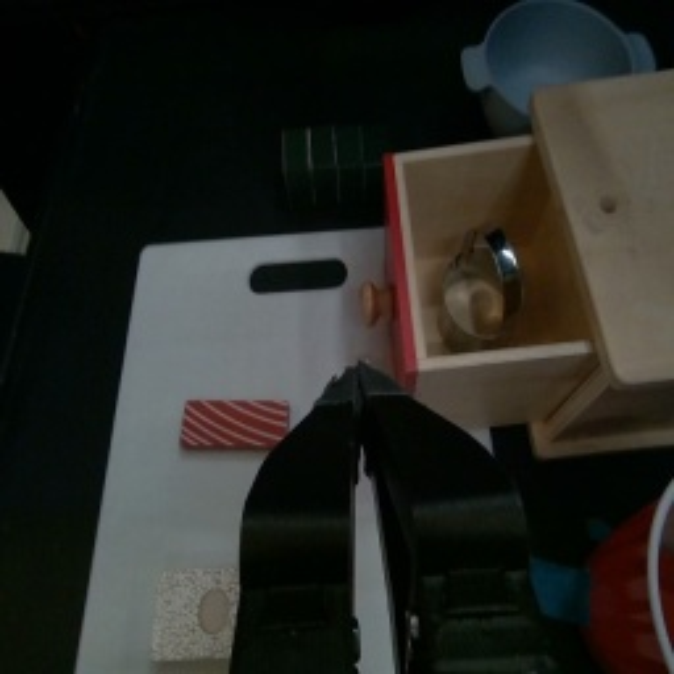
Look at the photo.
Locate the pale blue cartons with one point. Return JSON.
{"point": null}
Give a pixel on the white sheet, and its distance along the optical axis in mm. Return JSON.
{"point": [235, 396], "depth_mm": 347}
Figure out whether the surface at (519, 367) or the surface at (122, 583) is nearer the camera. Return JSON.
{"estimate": "surface at (519, 367)"}
